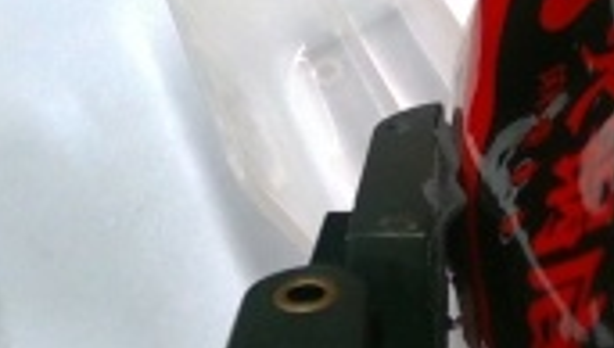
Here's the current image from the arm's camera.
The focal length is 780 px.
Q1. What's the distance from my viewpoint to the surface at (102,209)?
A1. 297 mm from the camera.

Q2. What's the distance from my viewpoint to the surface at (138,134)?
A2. 311 mm from the camera.

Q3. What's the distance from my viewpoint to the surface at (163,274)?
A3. 275 mm from the camera.

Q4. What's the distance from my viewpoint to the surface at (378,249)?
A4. 90 mm from the camera.

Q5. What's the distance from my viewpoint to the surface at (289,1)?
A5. 284 mm from the camera.

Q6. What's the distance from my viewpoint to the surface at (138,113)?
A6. 316 mm from the camera.

